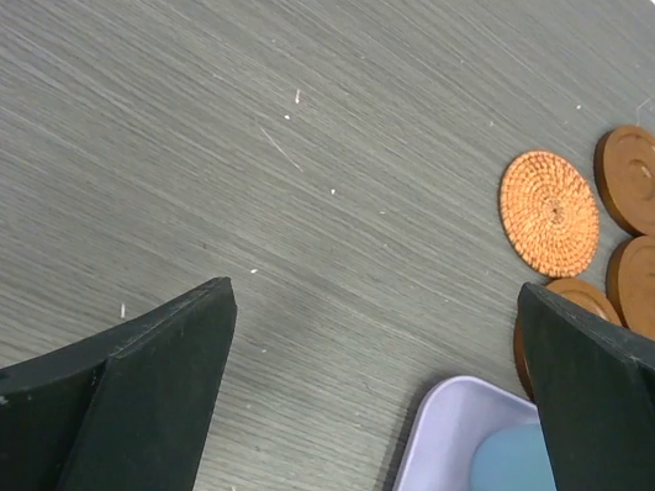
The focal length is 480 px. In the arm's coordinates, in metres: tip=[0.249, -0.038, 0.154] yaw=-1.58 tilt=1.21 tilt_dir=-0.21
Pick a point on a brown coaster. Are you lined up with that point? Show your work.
Brown coaster: pixel (638, 184)
Going straight down, the gripper lands at: (260, 328)
Offset right in the image: about 0.336 m
Offset up in the image: about 0.147 m
Image right, in the arm's axes = (cos(yaw), sin(yaw)) = (cos(-1.58), sin(-1.58)) = (-0.009, -1.000)
Image up, in the arm's axes = (-sin(yaw), cos(yaw)) = (1.000, -0.009)
Move = offset right * image right + offset up * image up = 0.336 * (-0.009, -1.000) + 0.147 * (1.000, -0.009) = (0.144, -0.337) m
New position = tip + move = (0.249, -0.038) + (0.144, -0.337) = (0.393, -0.375) m
Distance to move = sqrt(0.144^2 + (-0.337)^2) = 0.366 m
Lined up (within 0.02 m)? 0.366 >= 0.02, so no
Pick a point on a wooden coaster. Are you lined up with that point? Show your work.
Wooden coaster: pixel (570, 284)
Going straight down, the gripper lands at: (260, 328)
Offset right in the image: about 0.233 m
Offset up in the image: about 0.044 m
Image right, in the arm's axes = (cos(yaw), sin(yaw)) = (cos(-1.58), sin(-1.58)) = (-0.009, -1.000)
Image up, in the arm's axes = (-sin(yaw), cos(yaw)) = (1.000, -0.009)
Move = offset right * image right + offset up * image up = 0.233 * (-0.009, -1.000) + 0.044 * (1.000, -0.009) = (0.042, -0.233) m
New position = tip + move = (0.249, -0.038) + (0.042, -0.233) = (0.291, -0.271) m
Distance to move = sqrt(0.042^2 + (-0.233)^2) = 0.237 m
Lined up (within 0.02 m)? 0.237 >= 0.02, so no
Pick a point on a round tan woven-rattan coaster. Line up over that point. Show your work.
Round tan woven-rattan coaster: pixel (548, 204)
Going straight down, the gripper lands at: (260, 328)
Offset right in the image: about 0.221 m
Offset up in the image: about 0.109 m
Image right, in the arm's axes = (cos(yaw), sin(yaw)) = (cos(-1.58), sin(-1.58)) = (-0.009, -1.000)
Image up, in the arm's axes = (-sin(yaw), cos(yaw)) = (1.000, -0.009)
Move = offset right * image right + offset up * image up = 0.221 * (-0.009, -1.000) + 0.109 * (1.000, -0.009) = (0.107, -0.222) m
New position = tip + move = (0.249, -0.038) + (0.107, -0.222) = (0.356, -0.260) m
Distance to move = sqrt(0.107^2 + (-0.222)^2) = 0.246 m
Lined up to begin with (within 0.02 m)? 0.246 >= 0.02, so no
